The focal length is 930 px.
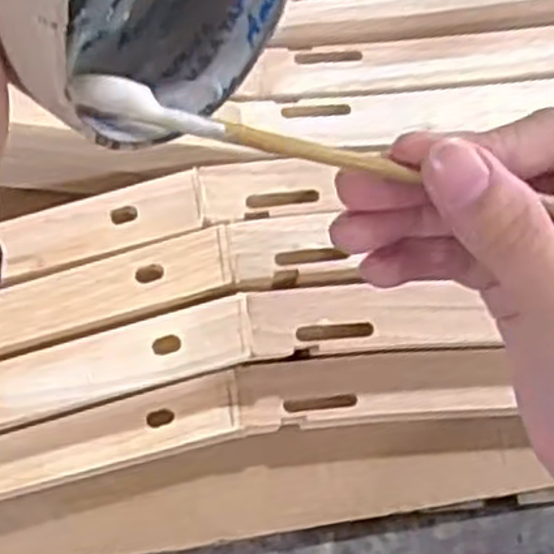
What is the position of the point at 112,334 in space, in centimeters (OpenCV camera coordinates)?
(-10.6, 3.7, 60.0)

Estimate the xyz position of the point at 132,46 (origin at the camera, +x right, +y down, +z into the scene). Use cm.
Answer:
(-4.2, -6.6, 26.4)

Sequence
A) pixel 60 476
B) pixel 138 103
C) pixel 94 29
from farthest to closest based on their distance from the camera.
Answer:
pixel 60 476 → pixel 94 29 → pixel 138 103

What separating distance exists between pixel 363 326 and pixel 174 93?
1.256 ft

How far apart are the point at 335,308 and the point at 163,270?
0.116 meters

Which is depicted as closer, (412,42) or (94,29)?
(94,29)

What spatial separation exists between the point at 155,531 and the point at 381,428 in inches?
7.00

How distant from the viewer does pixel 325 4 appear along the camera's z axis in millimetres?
692

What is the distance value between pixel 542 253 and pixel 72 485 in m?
0.494

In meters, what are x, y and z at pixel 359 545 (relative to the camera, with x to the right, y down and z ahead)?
(0.060, 0.197, 0.697)

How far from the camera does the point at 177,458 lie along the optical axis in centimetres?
67.7

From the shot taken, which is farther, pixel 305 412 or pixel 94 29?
pixel 305 412

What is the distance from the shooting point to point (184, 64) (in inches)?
10.19

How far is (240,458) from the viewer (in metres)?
0.685

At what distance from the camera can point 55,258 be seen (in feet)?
1.999

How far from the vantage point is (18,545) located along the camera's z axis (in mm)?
653

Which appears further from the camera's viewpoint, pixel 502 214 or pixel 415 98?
pixel 415 98

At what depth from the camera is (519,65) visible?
2.302 ft

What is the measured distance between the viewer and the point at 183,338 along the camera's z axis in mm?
605

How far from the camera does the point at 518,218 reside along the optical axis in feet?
0.768

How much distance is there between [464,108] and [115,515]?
0.386 metres

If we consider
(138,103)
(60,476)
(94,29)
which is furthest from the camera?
(60,476)

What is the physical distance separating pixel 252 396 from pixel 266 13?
42.5 cm
